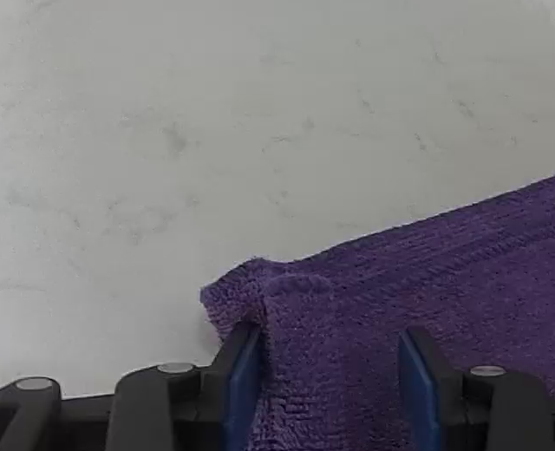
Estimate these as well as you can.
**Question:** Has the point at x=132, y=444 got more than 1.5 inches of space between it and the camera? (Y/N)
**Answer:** Y

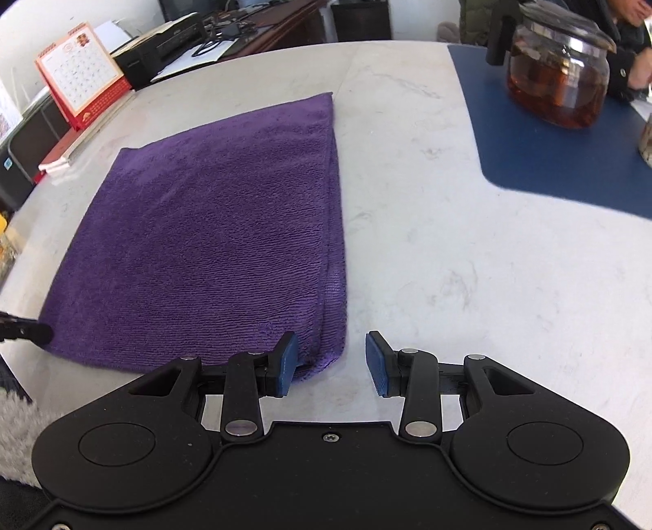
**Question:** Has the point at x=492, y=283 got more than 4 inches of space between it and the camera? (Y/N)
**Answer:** Y

